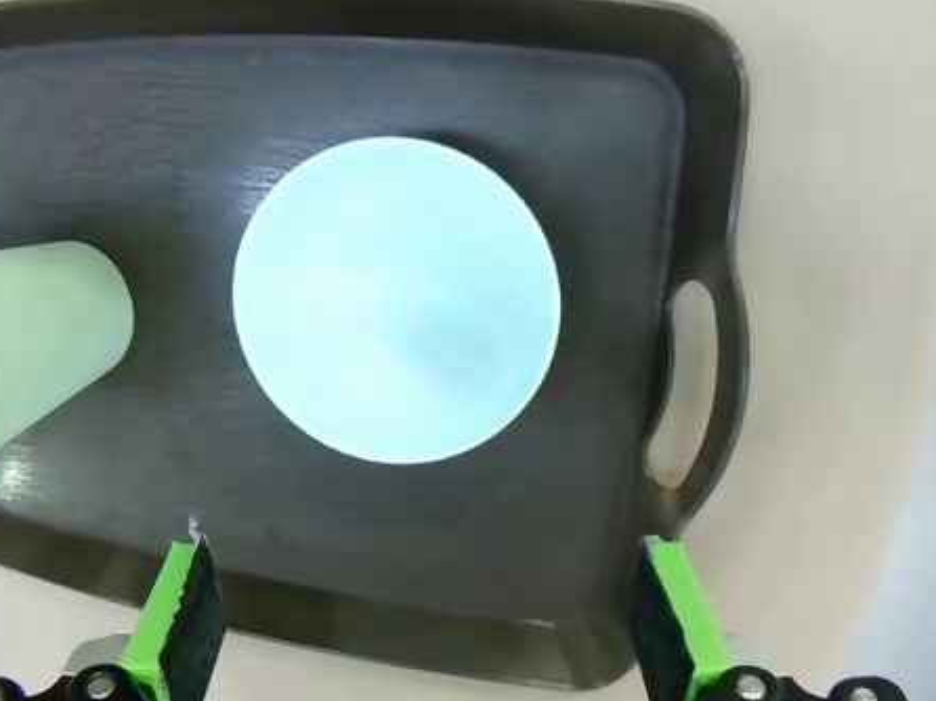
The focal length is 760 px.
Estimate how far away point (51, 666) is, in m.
0.417
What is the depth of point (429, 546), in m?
0.339
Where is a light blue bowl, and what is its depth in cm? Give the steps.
Location: (399, 290)
Endpoints: (234, 301), (559, 301)
Span in the image = 559 - 234 = 325 px
Real span ≈ 11.3 cm
Depth = focal length * real span / span in the image = 760 * 11.3 / 325 = 26.4 cm
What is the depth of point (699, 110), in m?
0.266
